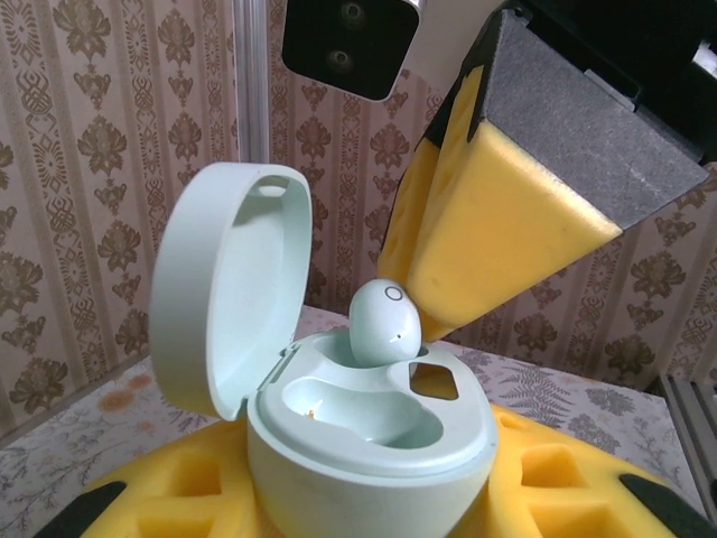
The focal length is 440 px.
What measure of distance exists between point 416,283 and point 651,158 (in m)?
0.06

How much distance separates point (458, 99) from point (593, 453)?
87mm

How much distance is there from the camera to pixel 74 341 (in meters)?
0.57

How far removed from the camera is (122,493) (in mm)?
58

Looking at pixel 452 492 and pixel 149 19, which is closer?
pixel 452 492

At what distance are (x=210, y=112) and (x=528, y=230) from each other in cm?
72.7

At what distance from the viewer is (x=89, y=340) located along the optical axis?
58.5 centimetres

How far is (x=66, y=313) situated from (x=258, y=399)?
23.68 inches

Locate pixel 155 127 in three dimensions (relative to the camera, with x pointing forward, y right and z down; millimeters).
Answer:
(617, -295, -203)

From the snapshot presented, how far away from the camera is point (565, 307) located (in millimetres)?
689

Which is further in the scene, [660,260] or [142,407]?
[660,260]

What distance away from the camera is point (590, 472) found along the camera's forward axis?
2.46 inches

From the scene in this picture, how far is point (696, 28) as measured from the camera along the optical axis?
9.7cm

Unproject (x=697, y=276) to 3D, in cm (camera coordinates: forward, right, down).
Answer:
(60.1, 46.7, 0.9)

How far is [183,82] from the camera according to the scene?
0.64m

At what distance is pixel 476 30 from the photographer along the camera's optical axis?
143 mm

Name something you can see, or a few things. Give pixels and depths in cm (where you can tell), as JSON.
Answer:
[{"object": "mint charging case", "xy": [370, 432]}, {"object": "mint earbud", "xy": [385, 324], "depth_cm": 8.8}]

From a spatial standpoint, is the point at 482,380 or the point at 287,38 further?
the point at 482,380
